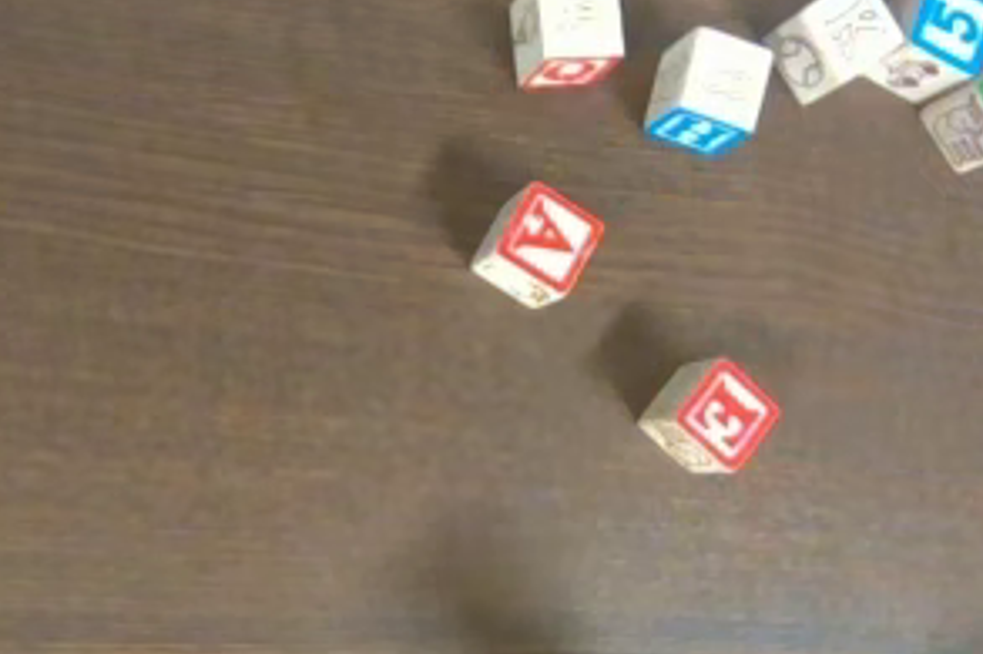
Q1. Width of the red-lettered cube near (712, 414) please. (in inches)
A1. About 1.5 inches.

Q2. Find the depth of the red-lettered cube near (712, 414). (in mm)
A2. About 383 millimetres.

